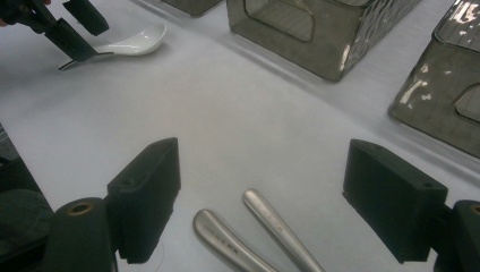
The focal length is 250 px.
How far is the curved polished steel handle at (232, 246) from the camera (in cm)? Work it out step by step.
Real span ≈ 1.4 cm
Opposite edges: (224, 256), (239, 239)
Apparent span = √((239 - 224)² + (256 - 239)²) = 23 px
Distance from the camera = focal length × real span / apparent span = 250 × 1.4 / 23 = 15.2 cm
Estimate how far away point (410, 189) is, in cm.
6.8
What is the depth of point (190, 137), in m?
0.217
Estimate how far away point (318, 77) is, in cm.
24.6
